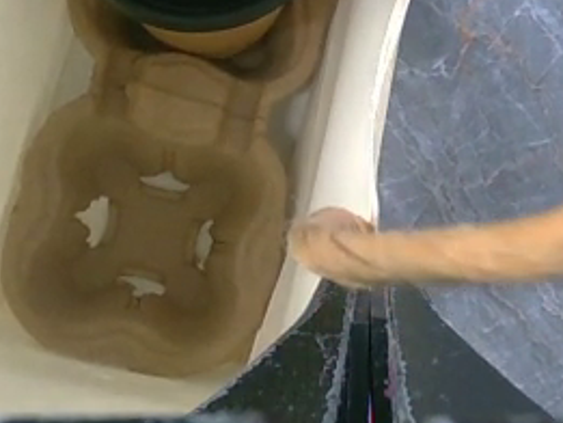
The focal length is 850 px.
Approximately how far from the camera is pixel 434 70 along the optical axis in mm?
381

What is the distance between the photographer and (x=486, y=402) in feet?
0.27

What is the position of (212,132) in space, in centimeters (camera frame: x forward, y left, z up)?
(31.6, 2.5, 2.9)

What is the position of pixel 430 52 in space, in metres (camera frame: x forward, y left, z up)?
(0.382, -0.069, 0.073)

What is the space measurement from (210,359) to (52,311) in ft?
0.19

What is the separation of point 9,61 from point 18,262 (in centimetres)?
7.0

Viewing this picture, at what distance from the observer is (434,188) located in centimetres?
37.7

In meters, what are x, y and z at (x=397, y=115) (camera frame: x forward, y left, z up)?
(0.383, -0.054, 0.044)

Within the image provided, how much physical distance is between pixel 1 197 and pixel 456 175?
18.9 cm

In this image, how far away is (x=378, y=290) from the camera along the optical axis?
0.12 meters

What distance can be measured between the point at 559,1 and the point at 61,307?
25.2 centimetres

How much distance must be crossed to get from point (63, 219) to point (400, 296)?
22.1cm

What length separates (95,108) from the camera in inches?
12.29

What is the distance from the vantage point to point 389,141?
0.38 m

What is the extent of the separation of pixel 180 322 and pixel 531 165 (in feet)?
0.56

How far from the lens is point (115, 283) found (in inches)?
12.86

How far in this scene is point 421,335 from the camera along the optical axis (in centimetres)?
10.3

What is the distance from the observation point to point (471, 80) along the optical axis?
0.38 meters

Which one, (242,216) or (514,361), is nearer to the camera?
(242,216)

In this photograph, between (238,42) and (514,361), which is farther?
(514,361)
